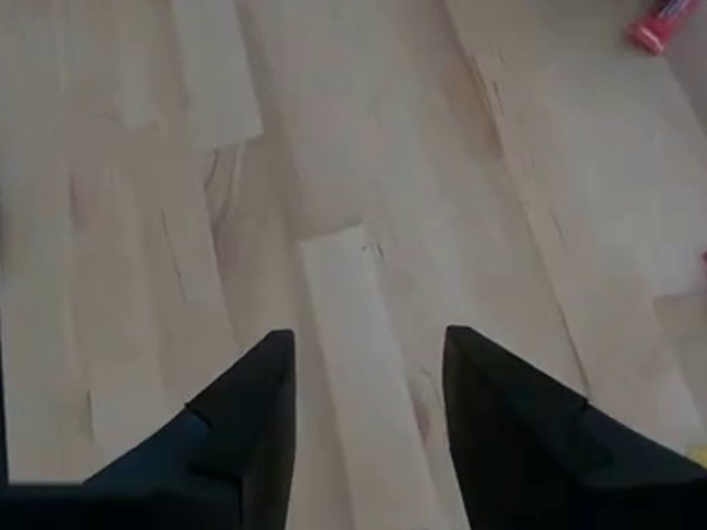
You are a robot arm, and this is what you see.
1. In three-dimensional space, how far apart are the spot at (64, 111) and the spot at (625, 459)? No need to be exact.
approximately 442 mm
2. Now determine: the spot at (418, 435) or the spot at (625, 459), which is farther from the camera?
the spot at (418, 435)
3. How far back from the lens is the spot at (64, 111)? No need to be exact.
approximately 417 mm
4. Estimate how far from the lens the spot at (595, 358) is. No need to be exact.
approximately 340 mm
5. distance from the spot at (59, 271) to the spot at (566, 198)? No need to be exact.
approximately 318 mm
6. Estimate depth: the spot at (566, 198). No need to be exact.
approximately 366 mm
